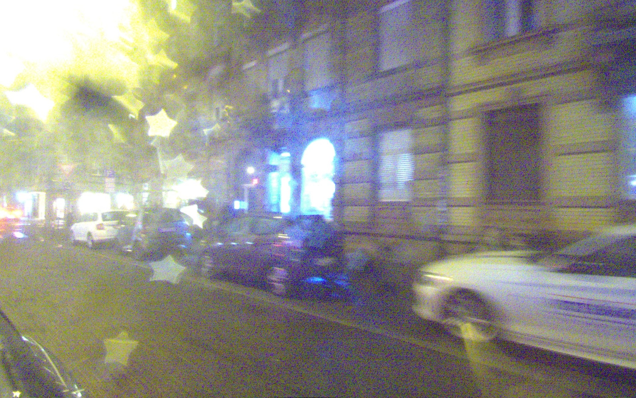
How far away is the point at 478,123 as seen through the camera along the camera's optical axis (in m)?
7.97

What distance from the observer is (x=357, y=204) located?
10.1 meters

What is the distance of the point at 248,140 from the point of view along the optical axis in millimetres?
12680

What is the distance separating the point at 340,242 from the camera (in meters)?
6.52

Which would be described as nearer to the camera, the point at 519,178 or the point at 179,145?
the point at 519,178

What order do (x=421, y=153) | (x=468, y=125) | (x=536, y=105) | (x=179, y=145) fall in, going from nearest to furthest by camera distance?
1. (x=536, y=105)
2. (x=468, y=125)
3. (x=421, y=153)
4. (x=179, y=145)

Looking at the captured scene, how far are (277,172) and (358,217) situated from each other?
4.51 meters

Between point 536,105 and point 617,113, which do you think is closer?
point 617,113

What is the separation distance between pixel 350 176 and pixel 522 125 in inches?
184

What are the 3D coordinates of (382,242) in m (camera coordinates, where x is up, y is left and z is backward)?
(-1.24, -1.98, -9.46)

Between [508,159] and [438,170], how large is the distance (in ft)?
5.16

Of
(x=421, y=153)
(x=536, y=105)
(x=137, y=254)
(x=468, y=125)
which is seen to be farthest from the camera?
(x=137, y=254)

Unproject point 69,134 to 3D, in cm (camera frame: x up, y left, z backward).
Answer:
(689, 2742, -3723)

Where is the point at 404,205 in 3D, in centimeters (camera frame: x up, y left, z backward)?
(-21, -256, -923)

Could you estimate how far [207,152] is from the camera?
618 inches

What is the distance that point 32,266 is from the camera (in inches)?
339

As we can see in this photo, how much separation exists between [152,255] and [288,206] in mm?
4621

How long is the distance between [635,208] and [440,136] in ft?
13.2

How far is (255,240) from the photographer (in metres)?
6.13

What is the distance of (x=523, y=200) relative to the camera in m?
7.29

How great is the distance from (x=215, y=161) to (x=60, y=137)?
109ft

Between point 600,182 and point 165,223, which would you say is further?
point 165,223

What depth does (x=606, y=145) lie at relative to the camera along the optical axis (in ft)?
21.0
